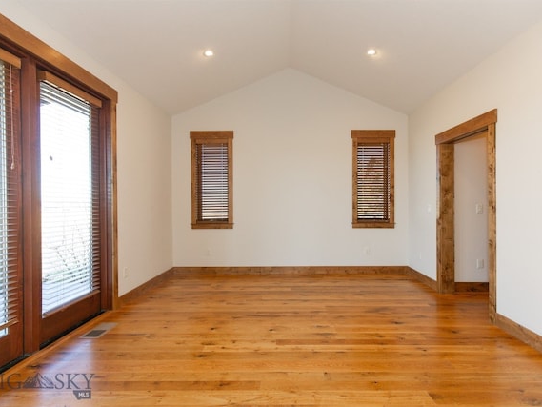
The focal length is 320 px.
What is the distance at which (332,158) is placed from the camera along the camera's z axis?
5.42 metres

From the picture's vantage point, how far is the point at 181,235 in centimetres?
553

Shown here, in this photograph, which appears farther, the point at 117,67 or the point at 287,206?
the point at 287,206

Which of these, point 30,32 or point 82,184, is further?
point 82,184

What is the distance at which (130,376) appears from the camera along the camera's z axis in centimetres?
224

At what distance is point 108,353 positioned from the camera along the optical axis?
8.59ft

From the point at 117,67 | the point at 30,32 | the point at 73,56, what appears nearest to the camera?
the point at 30,32

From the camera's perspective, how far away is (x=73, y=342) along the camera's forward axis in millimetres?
2829

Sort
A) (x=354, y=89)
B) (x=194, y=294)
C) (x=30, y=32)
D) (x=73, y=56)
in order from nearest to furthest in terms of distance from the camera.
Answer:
(x=30, y=32) → (x=73, y=56) → (x=194, y=294) → (x=354, y=89)

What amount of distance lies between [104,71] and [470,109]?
4.07 meters

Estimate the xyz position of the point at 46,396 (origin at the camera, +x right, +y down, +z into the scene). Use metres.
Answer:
(-1.41, 1.22, 2.05)

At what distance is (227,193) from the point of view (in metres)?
5.53

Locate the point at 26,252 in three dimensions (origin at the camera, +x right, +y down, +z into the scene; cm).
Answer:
(-189, 38, 253)

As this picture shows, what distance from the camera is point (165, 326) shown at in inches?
125

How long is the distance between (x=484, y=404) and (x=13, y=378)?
307 centimetres

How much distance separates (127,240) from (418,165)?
14.3 feet

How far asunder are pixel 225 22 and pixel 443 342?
3.85 metres

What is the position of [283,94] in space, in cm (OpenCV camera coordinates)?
(22, -188, 549)

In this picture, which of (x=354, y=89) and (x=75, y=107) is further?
(x=354, y=89)

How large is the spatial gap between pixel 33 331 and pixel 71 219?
103 centimetres

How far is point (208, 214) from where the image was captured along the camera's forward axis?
219 inches

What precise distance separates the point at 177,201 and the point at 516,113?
15.7ft

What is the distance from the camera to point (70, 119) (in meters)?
3.18
